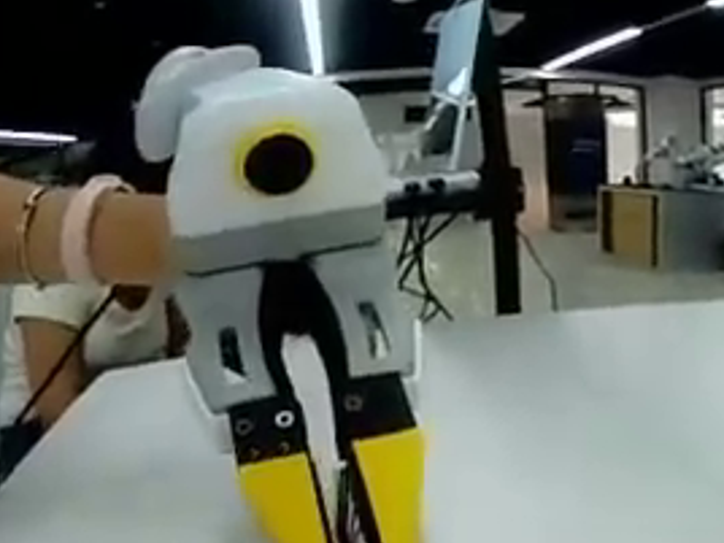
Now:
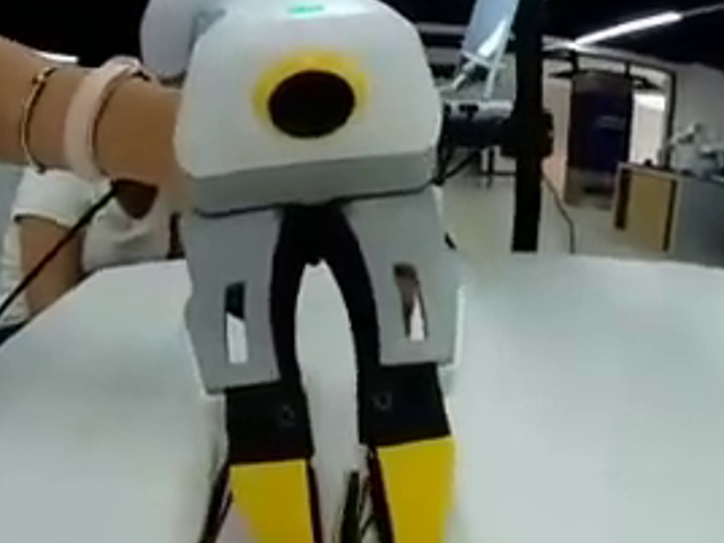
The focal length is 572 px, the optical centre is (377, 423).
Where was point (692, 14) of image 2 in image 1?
[653, 27]
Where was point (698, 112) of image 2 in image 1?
[670, 123]
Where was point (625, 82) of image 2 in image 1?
[595, 103]
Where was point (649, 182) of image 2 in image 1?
[630, 201]
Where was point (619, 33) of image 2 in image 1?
[584, 55]
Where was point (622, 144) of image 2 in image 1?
[600, 166]
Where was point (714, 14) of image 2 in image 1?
[674, 24]
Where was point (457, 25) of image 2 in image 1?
[424, 68]
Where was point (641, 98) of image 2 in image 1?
[613, 117]
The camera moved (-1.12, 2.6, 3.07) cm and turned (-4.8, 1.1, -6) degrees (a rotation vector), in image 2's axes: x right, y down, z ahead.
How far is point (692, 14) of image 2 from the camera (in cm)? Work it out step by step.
Match in image 1: (653, 27)
Lens distortion: too large to triangulate
Depth by eye ≈ 404.8 cm
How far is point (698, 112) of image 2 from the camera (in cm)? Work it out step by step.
Match in image 1: (670, 123)
Lens distortion: too large to triangulate
Depth by eye ≈ 530.7 cm
